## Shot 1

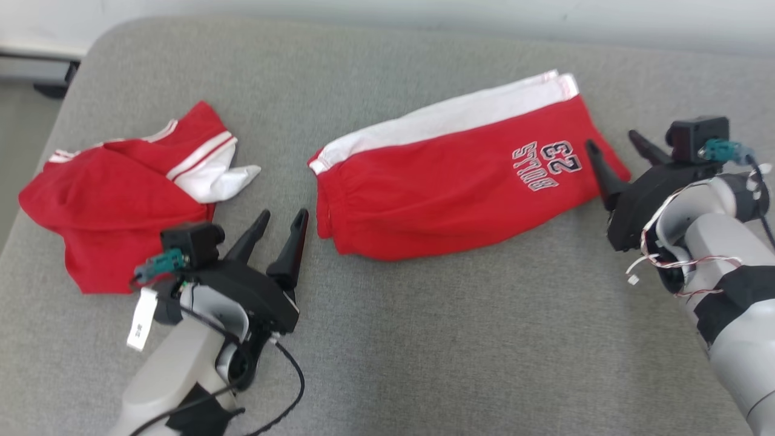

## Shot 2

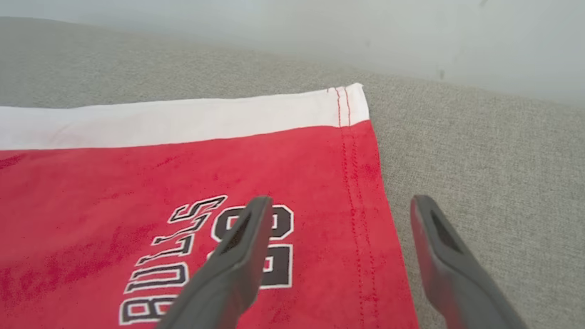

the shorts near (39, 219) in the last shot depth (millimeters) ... 199
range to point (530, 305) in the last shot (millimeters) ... 126
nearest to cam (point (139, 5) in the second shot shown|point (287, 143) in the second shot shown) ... point (287, 143) in the second shot shown
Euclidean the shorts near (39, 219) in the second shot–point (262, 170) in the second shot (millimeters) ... 116
